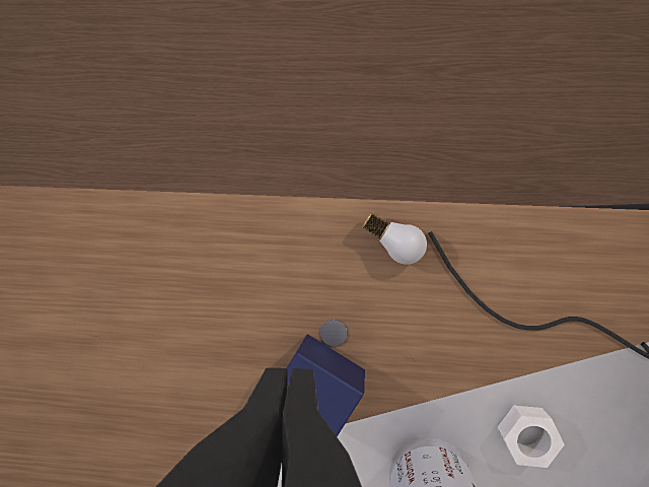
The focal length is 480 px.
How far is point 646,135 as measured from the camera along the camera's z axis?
118.2cm

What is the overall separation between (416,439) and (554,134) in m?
1.05

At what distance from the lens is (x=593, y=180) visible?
1201 millimetres

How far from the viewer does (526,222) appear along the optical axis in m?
0.37

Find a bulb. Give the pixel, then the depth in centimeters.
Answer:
(398, 238), 35.7 centimeters

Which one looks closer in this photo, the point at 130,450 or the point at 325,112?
the point at 130,450

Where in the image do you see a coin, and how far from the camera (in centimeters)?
(334, 333), 39.2 centimeters

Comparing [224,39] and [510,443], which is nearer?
[510,443]

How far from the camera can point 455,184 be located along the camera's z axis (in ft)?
4.05

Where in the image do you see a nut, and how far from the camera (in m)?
(537, 448), 0.374 m

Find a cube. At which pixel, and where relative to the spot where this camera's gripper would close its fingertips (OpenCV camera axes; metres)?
(331, 380), offset (0.015, 0.052, 0.205)

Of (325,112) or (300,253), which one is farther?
(325,112)

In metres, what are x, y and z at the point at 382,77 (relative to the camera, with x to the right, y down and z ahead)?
(0.150, -0.427, 1.234)

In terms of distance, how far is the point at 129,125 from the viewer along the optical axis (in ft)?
4.29

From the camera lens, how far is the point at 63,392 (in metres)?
0.42

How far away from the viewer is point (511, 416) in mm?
375

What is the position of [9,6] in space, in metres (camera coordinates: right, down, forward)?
(-0.867, -0.652, 1.318)

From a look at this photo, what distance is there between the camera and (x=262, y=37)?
125.7 centimetres

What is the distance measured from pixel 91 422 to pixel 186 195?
8.56 inches

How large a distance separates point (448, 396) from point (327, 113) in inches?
38.86

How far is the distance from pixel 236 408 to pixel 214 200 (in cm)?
17.7
